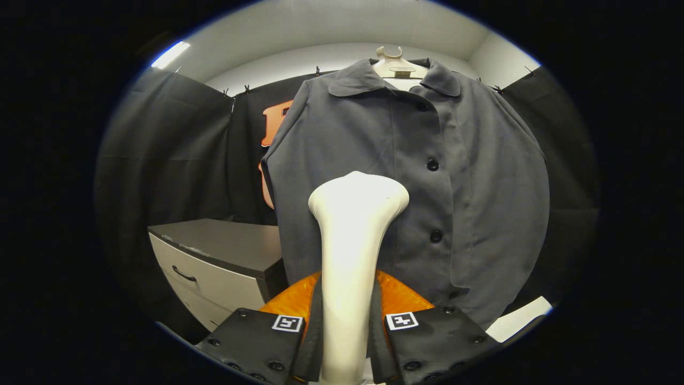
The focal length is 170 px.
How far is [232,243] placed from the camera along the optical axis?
1.028 ft

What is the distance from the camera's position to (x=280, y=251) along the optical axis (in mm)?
296

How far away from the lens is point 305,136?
0.234 metres

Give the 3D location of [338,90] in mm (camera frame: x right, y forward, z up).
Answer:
(-12, 229, 200)

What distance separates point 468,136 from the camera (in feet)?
0.622

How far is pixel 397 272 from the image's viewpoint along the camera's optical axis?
0.194 meters

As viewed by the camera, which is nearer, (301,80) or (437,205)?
(437,205)

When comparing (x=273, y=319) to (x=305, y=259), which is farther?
(x=305, y=259)

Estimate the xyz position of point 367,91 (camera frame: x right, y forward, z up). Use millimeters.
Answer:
(33, 210, 184)

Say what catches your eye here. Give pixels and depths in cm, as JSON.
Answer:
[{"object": "steamer", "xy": [355, 251], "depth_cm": 12.0}]

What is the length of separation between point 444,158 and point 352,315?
213 mm

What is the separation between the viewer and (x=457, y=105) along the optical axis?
7.65 inches

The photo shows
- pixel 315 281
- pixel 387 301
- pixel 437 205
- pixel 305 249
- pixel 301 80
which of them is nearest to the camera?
pixel 387 301

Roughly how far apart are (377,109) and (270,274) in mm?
310

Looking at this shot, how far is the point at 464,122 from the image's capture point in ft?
0.627

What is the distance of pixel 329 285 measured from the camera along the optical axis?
0.106m

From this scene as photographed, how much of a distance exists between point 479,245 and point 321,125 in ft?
0.955

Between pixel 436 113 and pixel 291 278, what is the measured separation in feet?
1.053
